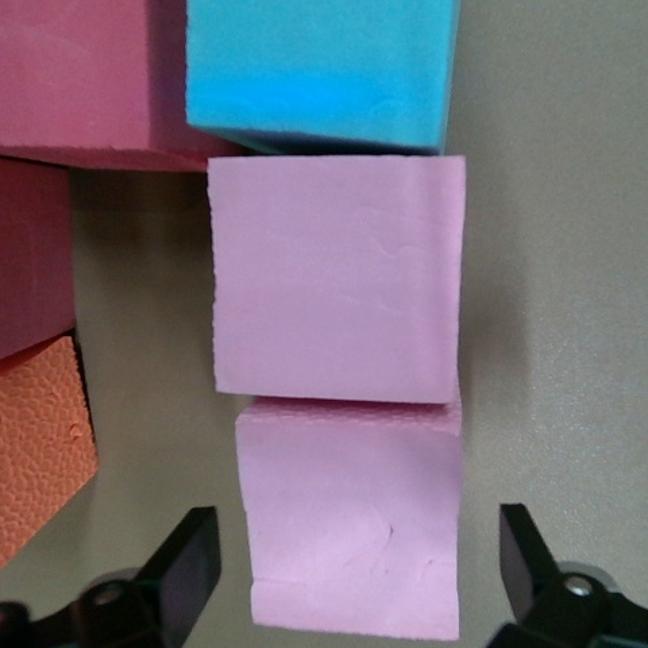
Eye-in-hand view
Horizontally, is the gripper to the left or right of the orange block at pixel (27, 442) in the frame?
Right.
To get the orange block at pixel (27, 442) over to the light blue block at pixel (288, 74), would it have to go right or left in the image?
Right.
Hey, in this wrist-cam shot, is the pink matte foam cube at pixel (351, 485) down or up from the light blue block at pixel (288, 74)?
Down.
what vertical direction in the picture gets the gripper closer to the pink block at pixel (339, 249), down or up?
Up.
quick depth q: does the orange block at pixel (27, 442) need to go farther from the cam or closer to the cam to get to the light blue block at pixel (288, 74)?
Closer.
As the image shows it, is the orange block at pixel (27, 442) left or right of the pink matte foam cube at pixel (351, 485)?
Left.
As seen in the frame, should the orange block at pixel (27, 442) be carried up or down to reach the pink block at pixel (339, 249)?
Up.
